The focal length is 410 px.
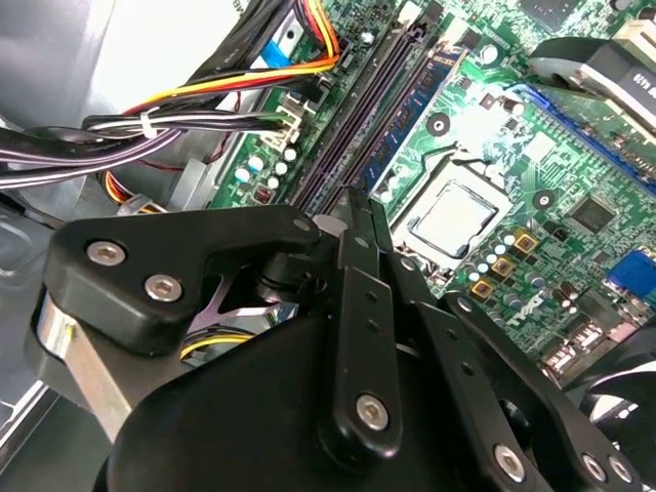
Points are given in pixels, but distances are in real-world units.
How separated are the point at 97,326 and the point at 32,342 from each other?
0.93 inches

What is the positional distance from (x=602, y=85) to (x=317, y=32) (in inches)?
4.00

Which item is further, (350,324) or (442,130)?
(442,130)

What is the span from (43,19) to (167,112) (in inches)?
4.63

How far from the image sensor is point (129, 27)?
0.205 m

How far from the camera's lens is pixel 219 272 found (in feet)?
0.322

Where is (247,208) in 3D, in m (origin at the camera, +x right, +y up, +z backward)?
(-0.022, 0.009, -0.112)

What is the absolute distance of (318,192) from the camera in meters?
0.217

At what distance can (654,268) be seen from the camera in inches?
9.02

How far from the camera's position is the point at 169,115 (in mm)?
153

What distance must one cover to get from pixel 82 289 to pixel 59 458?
0.608 feet

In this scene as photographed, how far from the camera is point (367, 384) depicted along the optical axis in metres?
0.069

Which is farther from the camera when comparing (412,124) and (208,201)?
(208,201)

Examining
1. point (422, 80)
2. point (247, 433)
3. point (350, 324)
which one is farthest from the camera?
point (422, 80)

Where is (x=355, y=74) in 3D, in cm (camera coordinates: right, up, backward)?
(1.4, 8.0, -19.3)

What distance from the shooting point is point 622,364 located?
0.205 meters

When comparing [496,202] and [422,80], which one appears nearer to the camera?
[422,80]

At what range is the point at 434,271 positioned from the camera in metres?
0.242

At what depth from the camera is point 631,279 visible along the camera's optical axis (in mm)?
233

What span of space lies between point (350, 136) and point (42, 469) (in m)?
0.217

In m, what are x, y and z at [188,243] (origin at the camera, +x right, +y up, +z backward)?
(-0.030, 0.000, -0.089)

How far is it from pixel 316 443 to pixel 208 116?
0.430 ft

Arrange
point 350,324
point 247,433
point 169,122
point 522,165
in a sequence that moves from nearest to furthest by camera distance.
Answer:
point 247,433 < point 350,324 < point 169,122 < point 522,165
